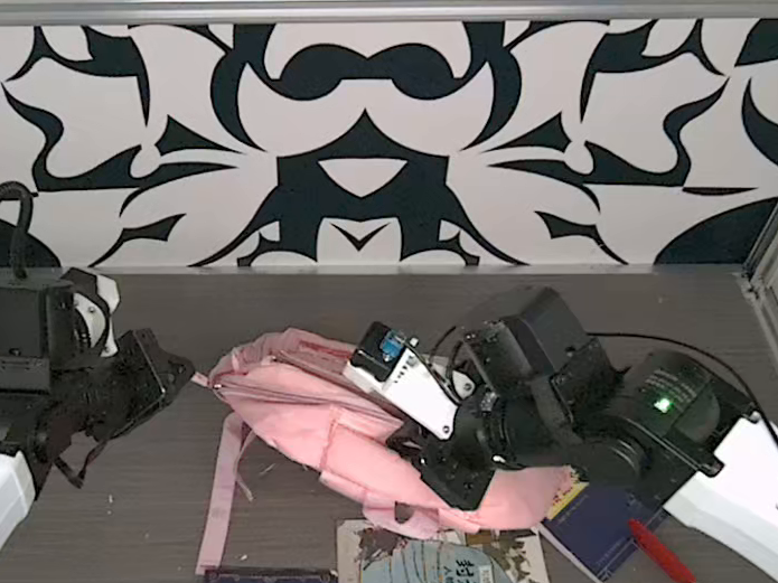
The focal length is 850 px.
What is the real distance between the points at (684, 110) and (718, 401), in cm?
73.9
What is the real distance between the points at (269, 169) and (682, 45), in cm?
54.0
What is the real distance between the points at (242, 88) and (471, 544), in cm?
62.3
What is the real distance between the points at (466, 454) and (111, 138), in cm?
72.3
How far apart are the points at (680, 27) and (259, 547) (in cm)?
79.0
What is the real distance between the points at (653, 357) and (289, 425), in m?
0.320
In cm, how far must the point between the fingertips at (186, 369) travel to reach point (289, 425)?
15.0
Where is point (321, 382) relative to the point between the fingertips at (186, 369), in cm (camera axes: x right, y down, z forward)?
13.2, 0.9, -10.1
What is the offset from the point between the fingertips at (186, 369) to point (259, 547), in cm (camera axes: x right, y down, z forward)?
6.0, 20.5, 14.1
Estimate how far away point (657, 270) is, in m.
1.286
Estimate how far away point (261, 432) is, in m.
0.739
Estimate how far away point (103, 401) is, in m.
0.696
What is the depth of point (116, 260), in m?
1.276
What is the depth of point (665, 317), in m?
1.227
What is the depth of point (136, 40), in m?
1.017
